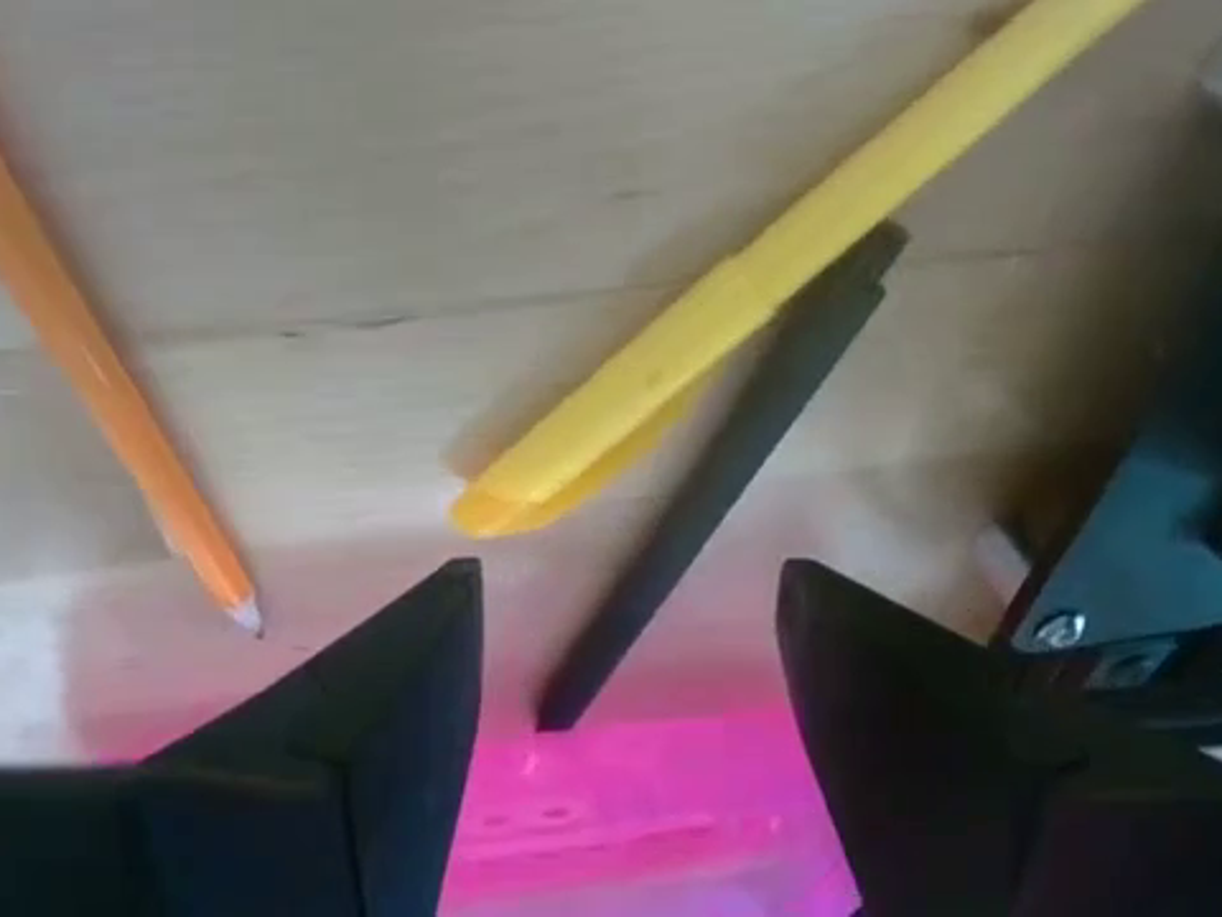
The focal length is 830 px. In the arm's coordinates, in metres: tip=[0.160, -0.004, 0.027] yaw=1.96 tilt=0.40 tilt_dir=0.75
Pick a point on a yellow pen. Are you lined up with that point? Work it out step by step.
Yellow pen: pixel (607, 424)
Where the gripper would land: (588, 424)
Error right in the picture ≈ 0.003 m
Error up in the picture ≈ 0.000 m
Picture right, in the arm's axes = (cos(yaw), sin(yaw)) = (cos(1.96), sin(1.96)) = (-0.379, 0.925)
Picture up, in the arm's axes = (-sin(yaw), cos(yaw)) = (-0.925, -0.379)
Move = error right × picture right + error up × picture up = 0.003 × (-0.379, 0.925) + 0.000 × (-0.925, -0.379) = (-0.001, 0.003) m
New position = tip + move = (0.160, -0.004) + (-0.001, 0.003) = (0.159, -0.001) m
Distance to move = √((-0.001)² + 0.003²) = 0.003 m
Lined up (within 0.02 m)? 0.003 < 0.02, so yes
